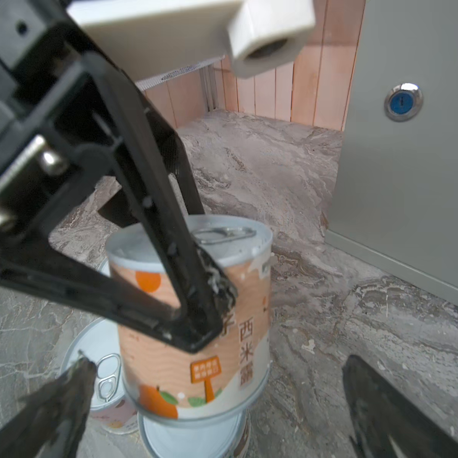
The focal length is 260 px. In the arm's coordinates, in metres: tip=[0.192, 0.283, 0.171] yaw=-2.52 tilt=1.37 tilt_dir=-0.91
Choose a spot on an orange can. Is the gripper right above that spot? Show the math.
Orange can: at (224, 376)
Where the gripper would land: (213, 370)
Offset right in the picture ≈ 0.004 m
Offset up in the picture ≈ -0.001 m
Picture right, in the arm's axes = (cos(yaw), sin(yaw)) = (cos(-2.52), sin(-2.52)) = (-0.813, -0.582)
Picture up, in the arm's axes = (-sin(yaw), cos(yaw)) = (0.582, -0.813)
Move = offset right × picture right + offset up × picture up = 0.004 × (-0.813, -0.582) + (-0.001) × (0.582, -0.813) = (-0.004, -0.002) m
Goal = tip + move = (0.192, 0.283) + (-0.004, -0.002) = (0.188, 0.281) m
Length of the move = √((-0.004)² + (-0.002)²) = 0.004 m
Lined up (within 0.02 m)? 0.004 < 0.02, so yes
